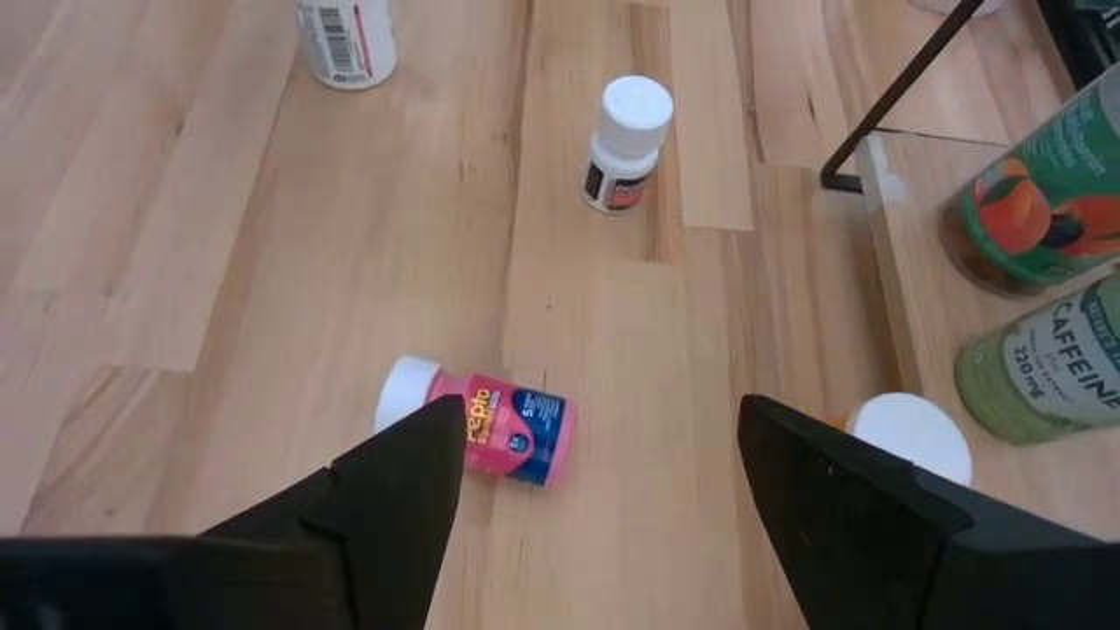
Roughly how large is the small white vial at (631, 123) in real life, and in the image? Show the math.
True size ≈ 7.0 cm
Edges: (603, 210), (647, 77)
Size in pixels = √((647 − 603)² + (210 − 77)²) = 140 px
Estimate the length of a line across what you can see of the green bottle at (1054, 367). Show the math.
True size ≈ 4.3 cm
Edges: (1031, 316), (1082, 429)
Size in pixels = √((1082 − 1031)² + (429 − 316)²) = 124 px
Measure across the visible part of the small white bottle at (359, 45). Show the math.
True size ≈ 4.8 cm
Edges: (303, 45), (394, 45)
Size in pixels = 394 − 303 = 91 px
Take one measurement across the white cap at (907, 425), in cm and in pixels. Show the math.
True size ≈ 4.2 cm
Edges: (862, 405), (970, 455)
Size in pixels = √((970 − 862)² + (455 − 405)²) = 119 px
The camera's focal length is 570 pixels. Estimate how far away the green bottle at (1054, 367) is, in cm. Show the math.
Depth = focal length × true size / size in pixels = 570 × 4.3 / 124 = 19.8 cm
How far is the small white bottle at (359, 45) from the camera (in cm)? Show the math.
Depth = focal length × true size / size in pixels = 570 × 4.8 / 91 = 30.1 cm
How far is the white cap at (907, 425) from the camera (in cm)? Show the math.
Depth = focal length × true size / size in pixels = 570 × 4.2 / 119 = 20.1 cm
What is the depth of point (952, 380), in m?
0.243
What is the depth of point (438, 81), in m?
0.336
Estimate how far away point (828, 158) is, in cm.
34.5
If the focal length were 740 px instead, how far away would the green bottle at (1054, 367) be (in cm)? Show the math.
Depth = focal length × true size / size in pixels = 740 × 4.3 / 124 = 25.7 cm
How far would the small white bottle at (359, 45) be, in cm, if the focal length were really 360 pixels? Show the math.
Depth = focal length × true size / size in pixels = 360 × 4.8 / 91 = 19.0 cm
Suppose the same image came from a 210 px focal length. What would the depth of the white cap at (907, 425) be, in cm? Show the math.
Depth = focal length × true size / size in pixels = 210 × 4.2 / 119 = 7.4 cm
